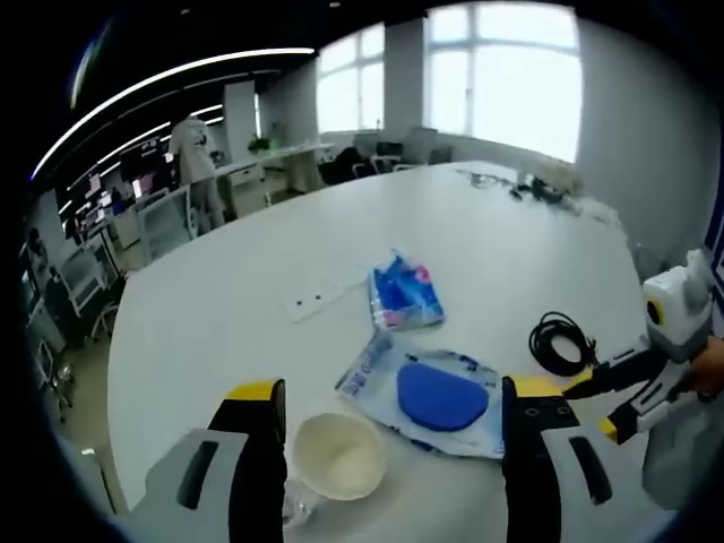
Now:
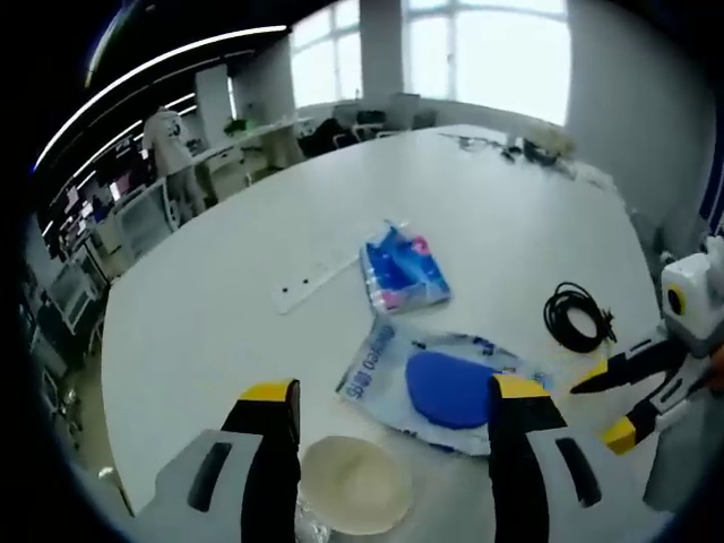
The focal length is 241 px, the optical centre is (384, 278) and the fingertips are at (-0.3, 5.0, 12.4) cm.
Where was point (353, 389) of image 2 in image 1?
[350, 387]
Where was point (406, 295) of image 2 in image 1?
[405, 315]
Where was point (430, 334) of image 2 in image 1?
[423, 349]
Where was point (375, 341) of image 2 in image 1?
[373, 350]
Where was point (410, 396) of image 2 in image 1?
[398, 399]
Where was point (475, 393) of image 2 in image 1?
[458, 402]
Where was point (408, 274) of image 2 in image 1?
[408, 297]
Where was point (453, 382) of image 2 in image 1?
[438, 391]
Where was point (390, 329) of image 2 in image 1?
[388, 343]
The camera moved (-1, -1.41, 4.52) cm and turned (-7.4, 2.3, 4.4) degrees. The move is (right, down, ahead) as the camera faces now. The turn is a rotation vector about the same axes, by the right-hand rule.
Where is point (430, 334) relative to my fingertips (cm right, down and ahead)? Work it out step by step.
In image 1: (423, 349)
Lens distortion: too large to triangulate
Depth by eye ≈ 26.4 cm
Right of the camera ≈ 5.2 cm
Down from the camera ≈ 6.3 cm
Offset = (right, down, depth) - fingertips = (5.2, 6.3, 26.4) - (-0.3, 5.0, 12.4) = (5.5, 1.3, 14.0) cm
If I closed now, would that point be between the fingertips? no
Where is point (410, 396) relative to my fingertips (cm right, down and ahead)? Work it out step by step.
In image 1: (398, 399)
Lens distortion: small
Without the rotation = (398, 399) rotated by (7.4, -2.3, -4.4) degrees = (395, 361)
Disparity in y = 361 - 396 = -35 px
Pixels from centre = 361 - 278 = 83 px
Depth = (focal length · move down - pixels from centre · move ahead) / disparity = (241 · (-1.41) - 83 · 4.52) / (-35) = (-339.81 - 375.16) / (-35) = -714.97 / (-35) = 20.4 cm
Right of the camera ≈ 2.3 cm
Down from the camera ≈ 11.0 cm
Offset = (right, down, depth) - fingertips = (2.3, 11.0, 20.4) - (-0.3, 5.0, 12.4) = (2.6, 6.0, 8.0) cm
If I closed now, would that point be between the fingertips? no
